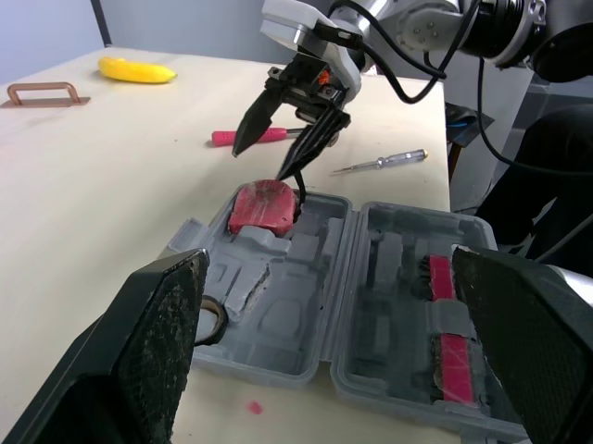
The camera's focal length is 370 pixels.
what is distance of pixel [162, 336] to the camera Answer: Approximately 0.069 meters.
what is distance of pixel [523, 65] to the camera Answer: Approximately 0.335 meters.
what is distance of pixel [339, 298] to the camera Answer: Approximately 0.267 meters.
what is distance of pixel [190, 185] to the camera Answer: Approximately 0.408 meters.
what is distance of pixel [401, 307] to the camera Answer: Approximately 0.269 meters.
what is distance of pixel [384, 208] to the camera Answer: Approximately 0.347 meters.
